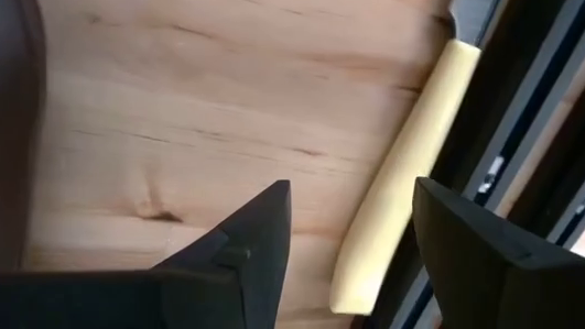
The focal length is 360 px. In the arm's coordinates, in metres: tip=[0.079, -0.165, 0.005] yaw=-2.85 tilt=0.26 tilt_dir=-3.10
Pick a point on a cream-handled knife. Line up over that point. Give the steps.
Cream-handled knife: at (400, 186)
Going straight down, the gripper lands at: (330, 159)
Offset right in the picture ~ 0.025 m
Offset up in the picture ~ -0.013 m
Picture right, in the arm's axes = (cos(yaw), sin(yaw)) = (cos(-2.85), sin(-2.85)) = (-0.958, -0.287)
Picture up, in the arm's axes = (-sin(yaw), cos(yaw)) = (0.287, -0.958)
Move = offset right * picture right + offset up * picture up = 0.025 * (-0.958, -0.287) + (-0.013) * (0.287, -0.958) = (-0.028, 0.005) m
Target = tip + move = (0.079, -0.165) + (-0.028, 0.005) = (0.051, -0.160) m
Distance to move = sqrt((-0.028)**2 + 0.005**2) = 0.028 m
Lined up before the move (within 0.02 m)? 0.028 >= 0.02, so no
